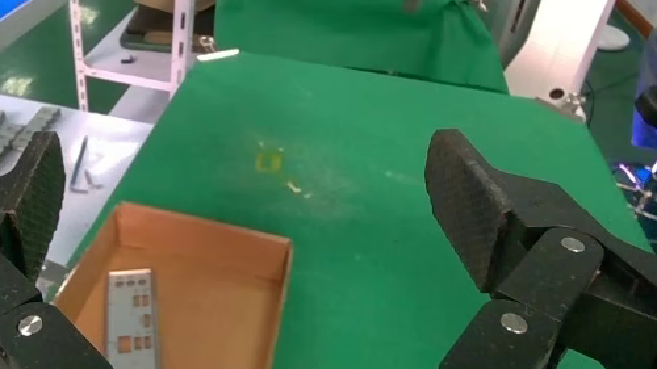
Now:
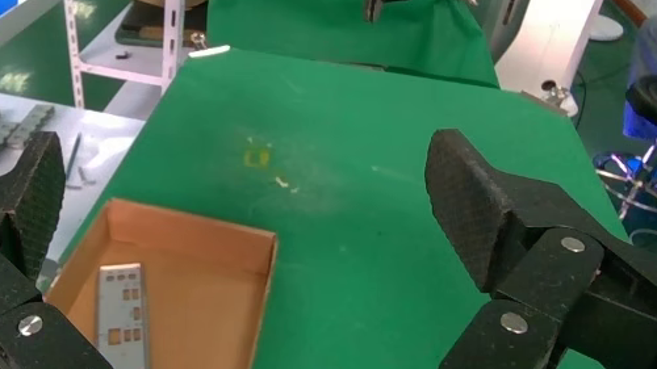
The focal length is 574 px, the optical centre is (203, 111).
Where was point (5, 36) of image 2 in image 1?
[16, 33]
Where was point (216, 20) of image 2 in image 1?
[223, 24]
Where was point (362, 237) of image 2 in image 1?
[376, 243]
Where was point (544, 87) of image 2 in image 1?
[553, 95]
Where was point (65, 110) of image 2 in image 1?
[70, 113]
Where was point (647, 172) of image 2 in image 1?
[656, 182]
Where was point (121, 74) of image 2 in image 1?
[126, 78]
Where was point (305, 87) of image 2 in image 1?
[316, 91]
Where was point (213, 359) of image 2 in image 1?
[226, 367]
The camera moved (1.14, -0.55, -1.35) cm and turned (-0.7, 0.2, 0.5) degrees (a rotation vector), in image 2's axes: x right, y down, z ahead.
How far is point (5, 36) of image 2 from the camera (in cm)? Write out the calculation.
Match in image 1: (16, 33)
Lens distortion: small
Corrected for the turn = (16, 33) rotated by (0.7, -0.2, -0.5) degrees = (13, 27)
Shift in y = 27 − 36 = -9 px, too small to triangulate
Estimated depth ≈ 43.2 cm
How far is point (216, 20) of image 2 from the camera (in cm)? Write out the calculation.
Match in image 1: (223, 24)
Lens distortion: small
Corrected for the turn = (223, 24) rotated by (0.7, -0.2, -0.5) degrees = (220, 17)
Shift in x = 220 − 216 = 4 px, too small to triangulate
Estimated depth ≈ 149.8 cm
